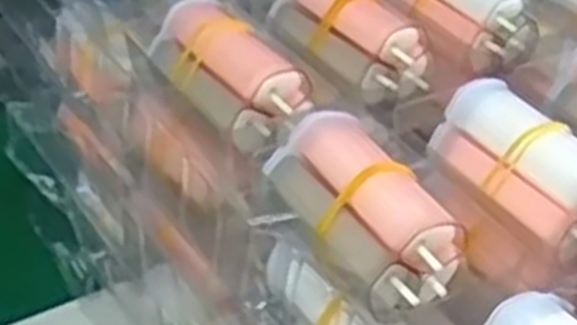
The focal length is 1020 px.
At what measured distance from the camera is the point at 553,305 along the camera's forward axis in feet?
0.80

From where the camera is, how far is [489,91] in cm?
32.3

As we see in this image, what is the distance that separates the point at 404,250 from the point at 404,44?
0.11m

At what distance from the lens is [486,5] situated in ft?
1.27

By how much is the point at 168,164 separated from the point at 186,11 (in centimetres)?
5.5

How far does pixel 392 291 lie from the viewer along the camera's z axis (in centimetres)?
27.9

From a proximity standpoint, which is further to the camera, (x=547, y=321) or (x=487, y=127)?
(x=487, y=127)

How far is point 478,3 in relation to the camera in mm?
389

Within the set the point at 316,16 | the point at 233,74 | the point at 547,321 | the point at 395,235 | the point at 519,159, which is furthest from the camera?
the point at 316,16

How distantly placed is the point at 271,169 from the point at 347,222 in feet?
0.12

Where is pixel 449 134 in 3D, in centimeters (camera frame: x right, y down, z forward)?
(5.2, -0.9, 32.7)

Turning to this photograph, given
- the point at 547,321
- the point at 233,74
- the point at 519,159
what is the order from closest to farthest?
the point at 547,321 < the point at 519,159 < the point at 233,74

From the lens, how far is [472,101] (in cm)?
32.1

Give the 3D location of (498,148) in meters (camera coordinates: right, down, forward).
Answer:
(0.065, -0.004, 0.311)

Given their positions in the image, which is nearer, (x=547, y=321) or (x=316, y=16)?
(x=547, y=321)

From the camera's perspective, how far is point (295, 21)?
391 mm

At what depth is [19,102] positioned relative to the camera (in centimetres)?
45.9

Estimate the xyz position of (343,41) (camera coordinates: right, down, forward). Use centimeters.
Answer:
(2.0, -4.4, 37.4)

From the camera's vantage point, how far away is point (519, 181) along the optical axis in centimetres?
30.5

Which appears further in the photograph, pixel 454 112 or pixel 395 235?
pixel 454 112

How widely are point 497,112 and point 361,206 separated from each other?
0.06m

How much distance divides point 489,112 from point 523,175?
0.082 feet

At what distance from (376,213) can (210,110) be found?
9.1 cm
